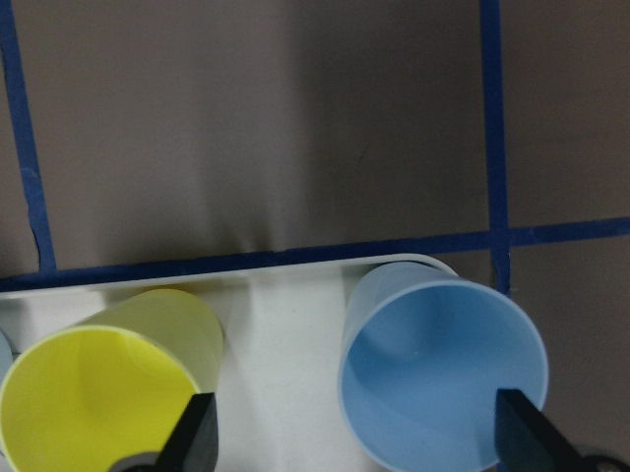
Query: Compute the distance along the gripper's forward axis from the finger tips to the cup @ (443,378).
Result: Ignoring sideways offset, the cup @ (443,378) is ahead of the fingertips along the tool axis by 2.2 inches.
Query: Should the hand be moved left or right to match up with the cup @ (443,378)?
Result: With the gripper as reference, the cup @ (443,378) sits to the right.
